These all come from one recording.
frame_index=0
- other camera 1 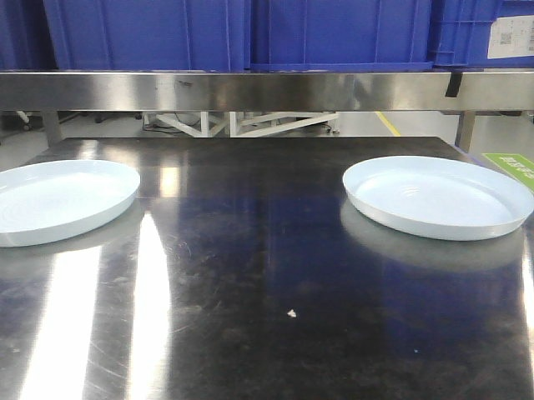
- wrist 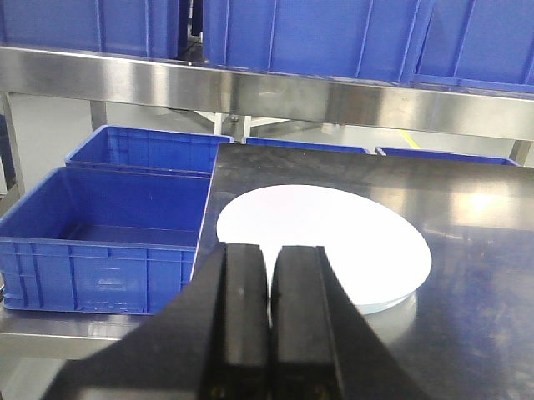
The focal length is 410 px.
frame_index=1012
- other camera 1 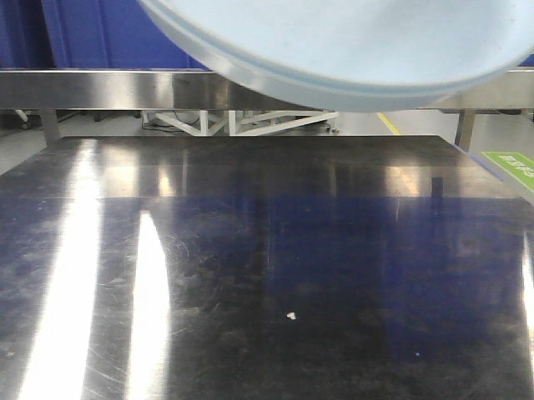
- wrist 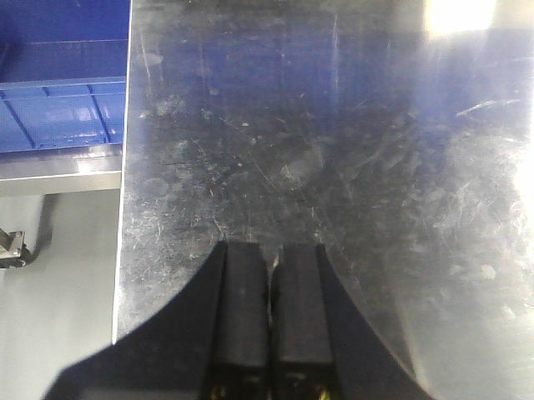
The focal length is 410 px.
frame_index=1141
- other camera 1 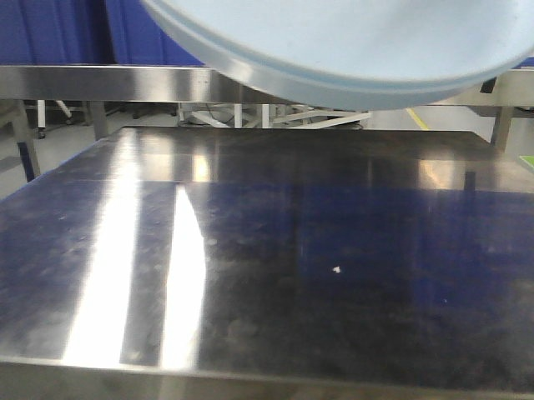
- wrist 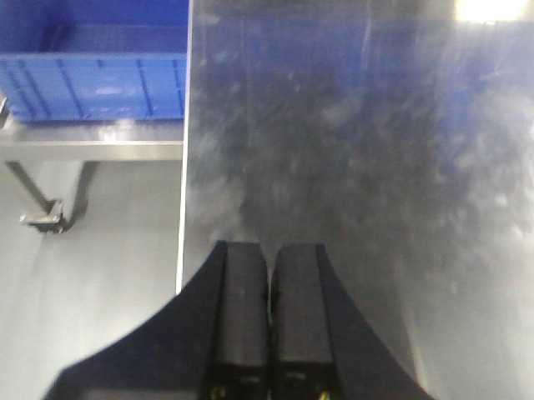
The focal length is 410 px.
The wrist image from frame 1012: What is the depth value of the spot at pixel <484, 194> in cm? 29.4 cm.
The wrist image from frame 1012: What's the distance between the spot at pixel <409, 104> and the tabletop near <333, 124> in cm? 6.9 cm.
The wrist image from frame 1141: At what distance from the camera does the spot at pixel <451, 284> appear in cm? 24.7 cm.
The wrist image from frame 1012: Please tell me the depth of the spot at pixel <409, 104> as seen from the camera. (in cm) 34.2 cm.
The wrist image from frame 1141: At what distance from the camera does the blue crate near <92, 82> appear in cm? 71.6 cm.
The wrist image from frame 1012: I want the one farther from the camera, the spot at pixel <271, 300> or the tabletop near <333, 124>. The tabletop near <333, 124>.
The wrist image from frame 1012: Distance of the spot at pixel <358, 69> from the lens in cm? 36.5 cm.
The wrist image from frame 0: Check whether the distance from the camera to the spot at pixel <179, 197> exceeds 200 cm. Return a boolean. False
